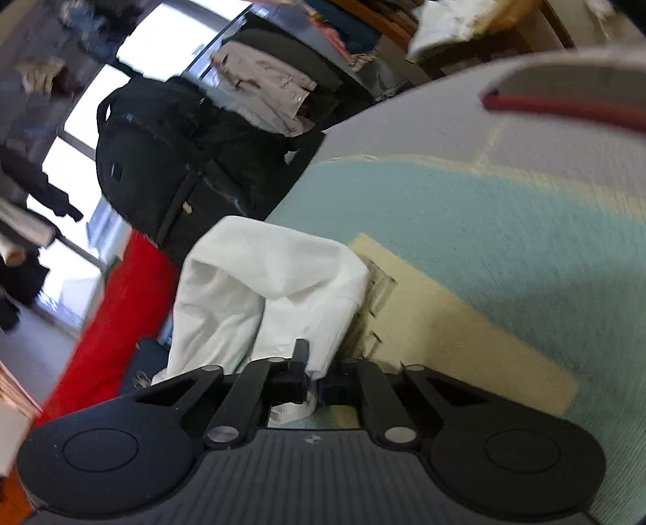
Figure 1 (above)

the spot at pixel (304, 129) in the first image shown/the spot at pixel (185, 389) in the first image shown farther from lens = spot at pixel (304, 129) in the first image shown
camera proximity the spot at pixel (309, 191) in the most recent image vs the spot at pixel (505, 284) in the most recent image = spot at pixel (505, 284) in the most recent image
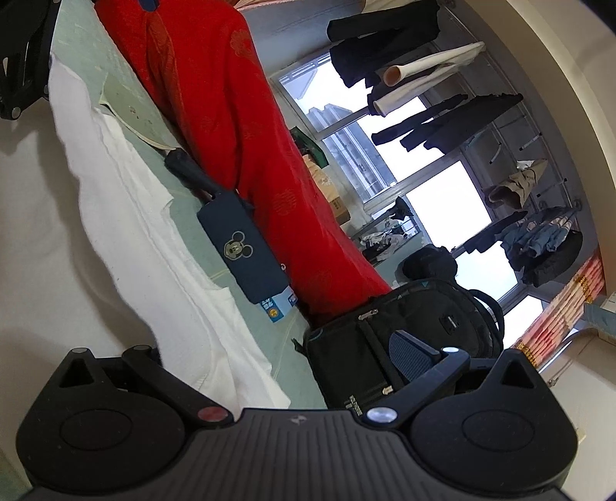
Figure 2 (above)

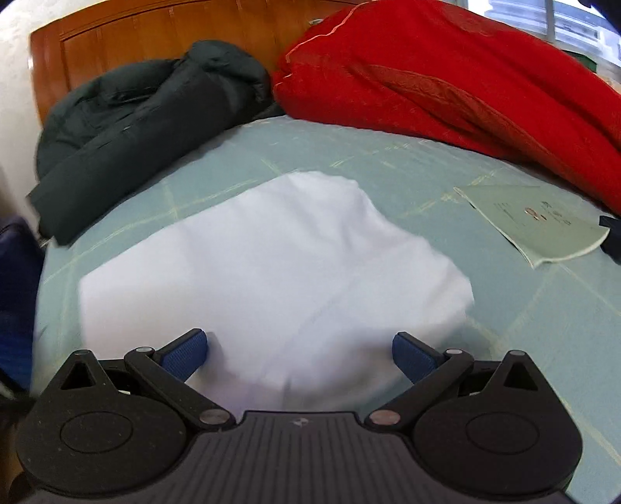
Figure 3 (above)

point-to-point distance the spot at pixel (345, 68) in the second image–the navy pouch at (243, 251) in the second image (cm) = 204.7
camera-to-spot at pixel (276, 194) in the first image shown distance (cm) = 42.8
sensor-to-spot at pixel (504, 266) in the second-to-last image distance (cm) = 241.5
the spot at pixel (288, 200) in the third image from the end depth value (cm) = 38.9
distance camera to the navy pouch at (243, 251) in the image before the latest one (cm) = 47.4
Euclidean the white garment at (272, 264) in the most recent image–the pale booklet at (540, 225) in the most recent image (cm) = 32.1
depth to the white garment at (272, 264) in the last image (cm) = 18.8
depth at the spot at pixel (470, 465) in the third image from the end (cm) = 4.4
